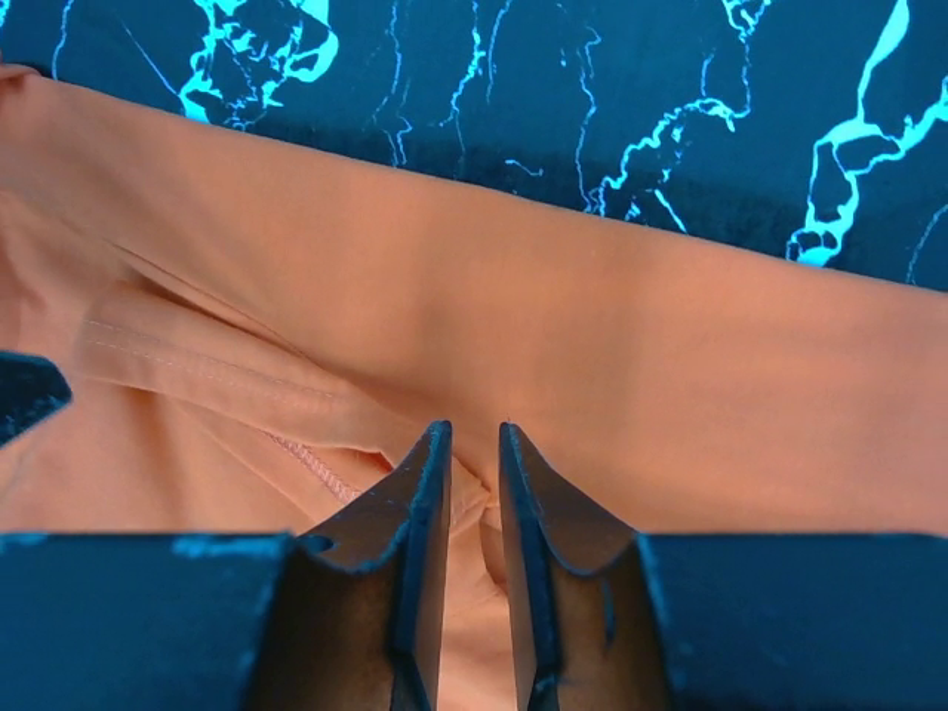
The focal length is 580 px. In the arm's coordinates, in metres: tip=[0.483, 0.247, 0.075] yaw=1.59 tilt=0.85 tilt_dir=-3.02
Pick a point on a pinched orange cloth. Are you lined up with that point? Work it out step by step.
Pinched orange cloth: at (261, 311)
Going straight down, the gripper lands at: (494, 412)
Error right in the image ≈ -0.082 m
Error up in the image ≈ 0.037 m
Image right, in the arm's axes = (cos(yaw), sin(yaw)) = (cos(1.59), sin(1.59)) = (-0.019, 1.000)
Image up, in the arm's axes = (-sin(yaw), cos(yaw)) = (-1.000, -0.019)
Move = error right × image right + error up × image up = -0.082 × (-0.019, 1.000) + 0.037 × (-1.000, -0.019) = (-0.035, -0.083) m
Target = tip + move = (0.483, 0.247) + (-0.035, -0.083) = (0.448, 0.164) m
Length of the move = √((-0.035)² + (-0.083)²) = 0.090 m
Lined up (within 0.02 m)? 0.090 ≥ 0.02, so no
